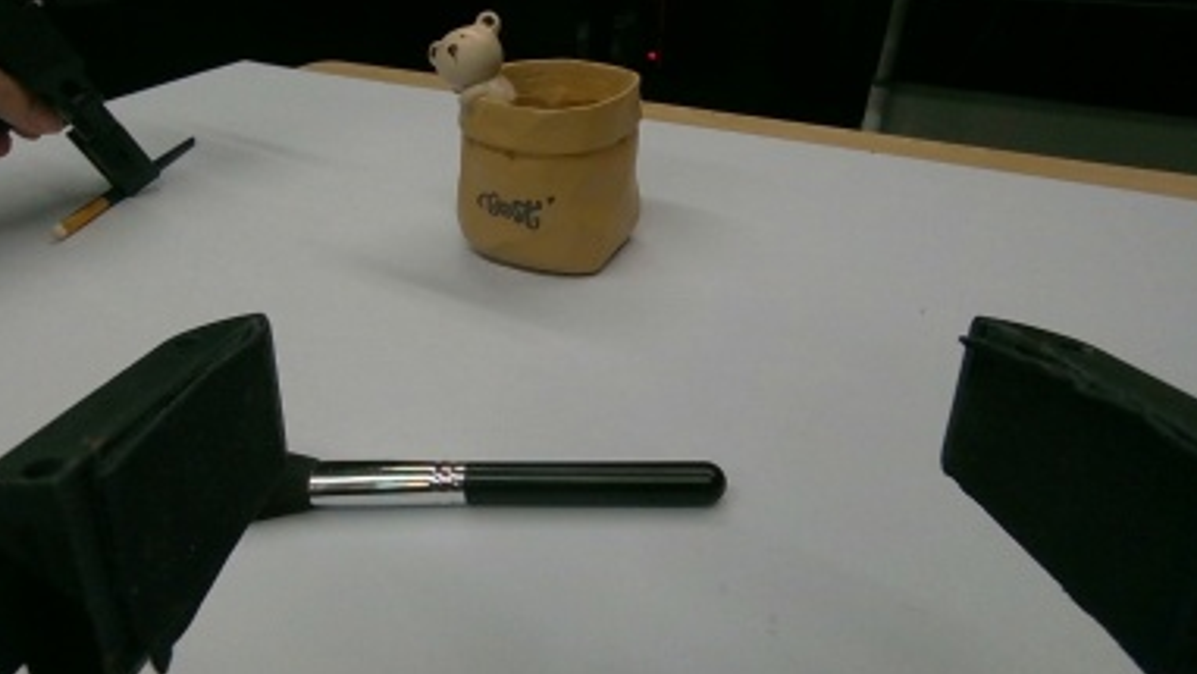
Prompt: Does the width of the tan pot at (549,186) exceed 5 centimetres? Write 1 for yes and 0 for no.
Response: 1

